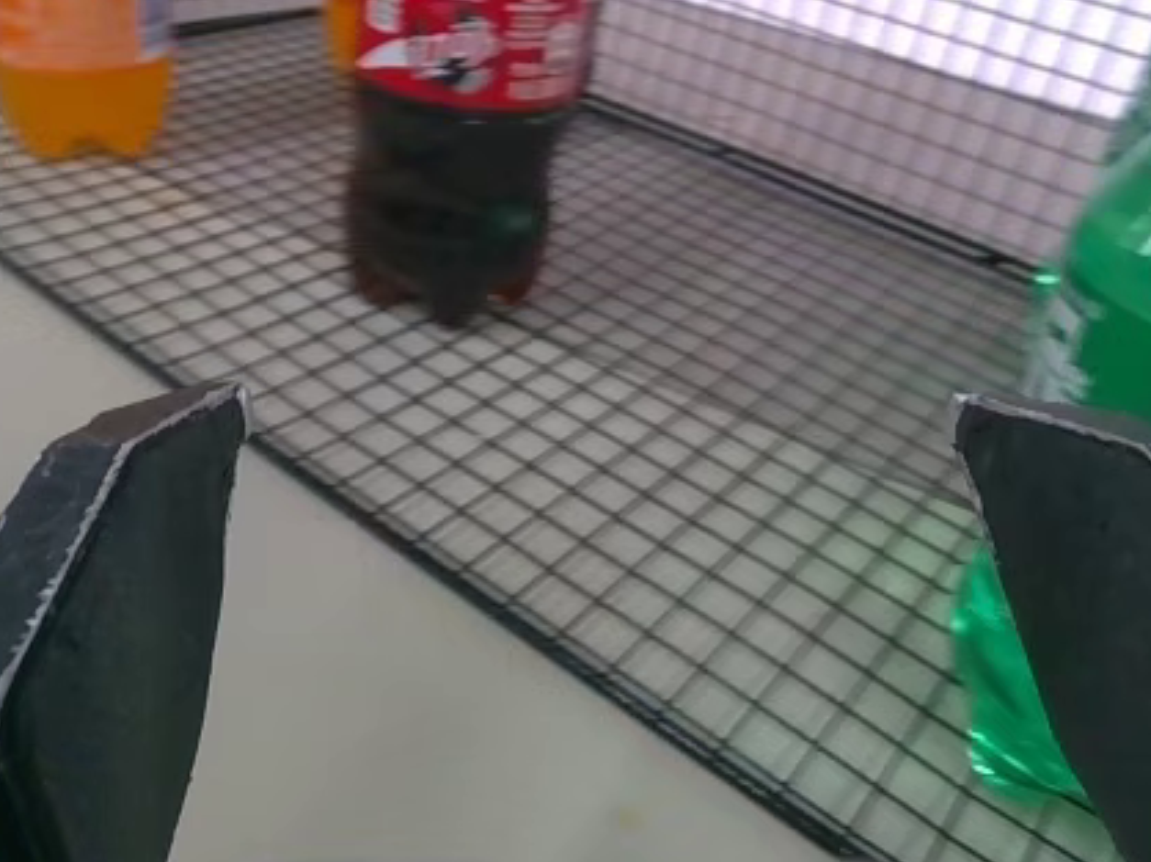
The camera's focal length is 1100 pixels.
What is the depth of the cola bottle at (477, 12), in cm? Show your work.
Physical span ≈ 5.7 cm
Edge pixels: (365, 2), (581, 23)
Span in the image = √((581 - 365)² + (23 - 2)²) = 217 px
Depth = focal length × physical span / span in the image = 1100 × 5.7 / 217 = 28.9 cm
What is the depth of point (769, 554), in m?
0.25
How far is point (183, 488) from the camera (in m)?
0.09
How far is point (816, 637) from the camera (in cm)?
23.0
